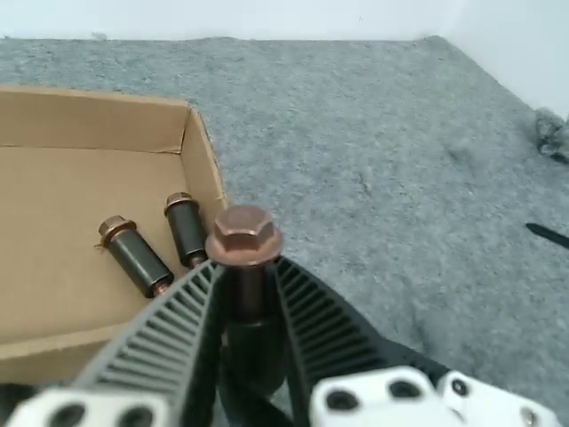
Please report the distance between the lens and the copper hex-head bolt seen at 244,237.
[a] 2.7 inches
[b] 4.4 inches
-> b
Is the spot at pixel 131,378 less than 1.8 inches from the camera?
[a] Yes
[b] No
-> b
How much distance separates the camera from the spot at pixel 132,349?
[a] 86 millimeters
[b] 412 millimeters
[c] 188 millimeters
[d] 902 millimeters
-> a
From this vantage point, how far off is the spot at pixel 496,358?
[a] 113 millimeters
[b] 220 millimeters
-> b
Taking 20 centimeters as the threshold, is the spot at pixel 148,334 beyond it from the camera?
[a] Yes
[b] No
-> b
